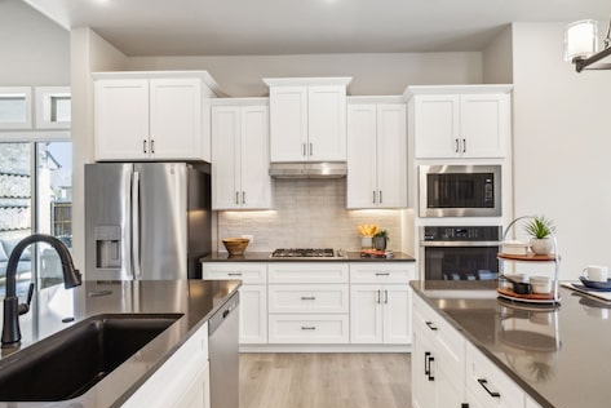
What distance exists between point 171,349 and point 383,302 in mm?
2642

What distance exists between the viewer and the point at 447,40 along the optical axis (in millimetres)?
3931

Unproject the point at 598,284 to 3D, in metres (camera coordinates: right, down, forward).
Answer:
(1.51, 0.42, 2.02)

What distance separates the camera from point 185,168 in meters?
3.46

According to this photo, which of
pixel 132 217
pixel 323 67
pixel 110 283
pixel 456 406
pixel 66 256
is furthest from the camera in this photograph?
pixel 323 67

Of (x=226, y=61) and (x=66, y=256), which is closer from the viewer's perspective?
(x=66, y=256)

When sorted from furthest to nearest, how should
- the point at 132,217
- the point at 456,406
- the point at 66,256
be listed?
the point at 132,217 > the point at 456,406 > the point at 66,256

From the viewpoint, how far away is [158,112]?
3672mm

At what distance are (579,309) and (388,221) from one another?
8.29 feet

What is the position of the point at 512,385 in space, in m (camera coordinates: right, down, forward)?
(0.60, 0.53, 1.14)

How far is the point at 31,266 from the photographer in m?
4.59

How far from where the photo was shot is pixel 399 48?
13.5 ft

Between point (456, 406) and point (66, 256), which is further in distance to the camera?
point (456, 406)

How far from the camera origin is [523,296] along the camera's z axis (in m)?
1.83

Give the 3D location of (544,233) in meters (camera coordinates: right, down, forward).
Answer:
(1.14, 0.14, 1.86)

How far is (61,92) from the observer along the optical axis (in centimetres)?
439

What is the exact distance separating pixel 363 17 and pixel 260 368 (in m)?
3.13

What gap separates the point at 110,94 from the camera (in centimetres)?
366

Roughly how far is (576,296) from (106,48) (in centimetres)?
433

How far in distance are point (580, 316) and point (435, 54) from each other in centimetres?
338

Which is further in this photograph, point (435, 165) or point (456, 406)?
point (435, 165)

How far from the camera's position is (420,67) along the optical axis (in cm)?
425

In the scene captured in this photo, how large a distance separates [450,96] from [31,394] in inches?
141
